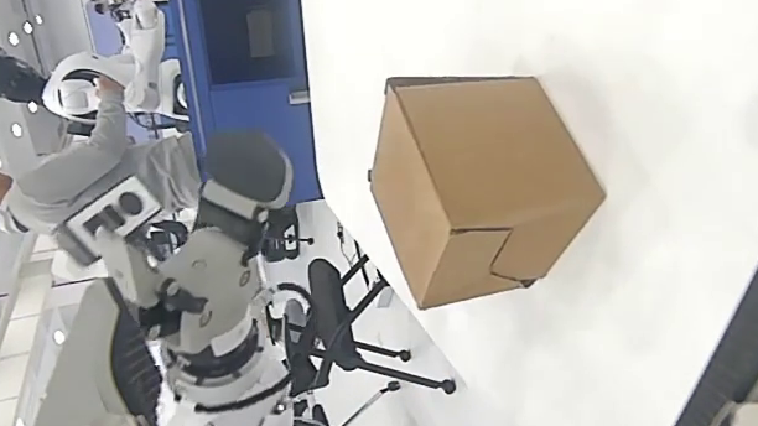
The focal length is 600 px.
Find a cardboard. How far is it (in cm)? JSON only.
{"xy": [481, 182], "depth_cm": 27.0}
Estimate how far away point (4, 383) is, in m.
5.36
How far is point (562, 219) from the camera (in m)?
0.28
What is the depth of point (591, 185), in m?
0.28
